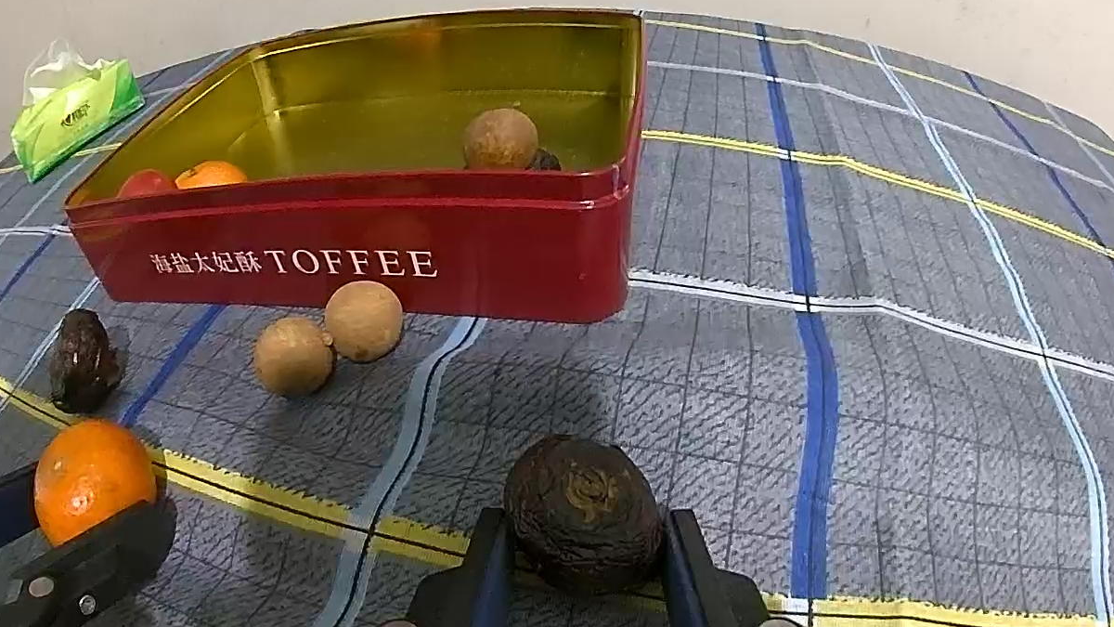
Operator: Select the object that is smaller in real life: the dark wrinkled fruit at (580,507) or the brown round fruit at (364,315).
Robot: brown round fruit
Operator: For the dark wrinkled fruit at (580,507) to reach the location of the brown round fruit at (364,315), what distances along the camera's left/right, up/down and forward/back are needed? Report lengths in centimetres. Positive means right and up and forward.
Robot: -6.0, 4.3, 3.9
